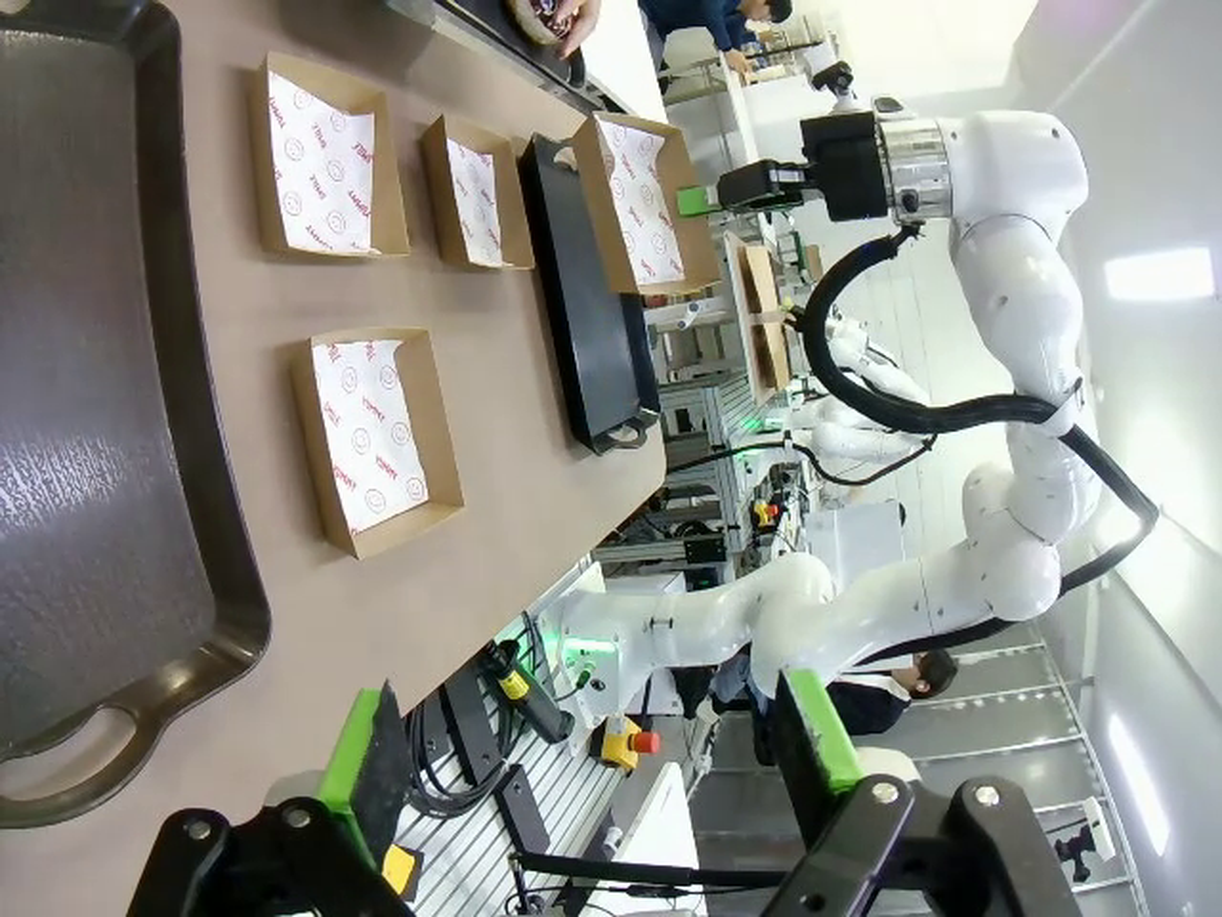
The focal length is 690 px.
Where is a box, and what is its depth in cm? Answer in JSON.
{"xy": [413, 358], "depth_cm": 51.0}
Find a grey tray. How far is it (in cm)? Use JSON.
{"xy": [134, 606], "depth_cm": 28.2}
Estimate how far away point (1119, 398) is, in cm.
275.9
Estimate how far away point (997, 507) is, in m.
0.669
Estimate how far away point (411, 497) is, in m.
0.515
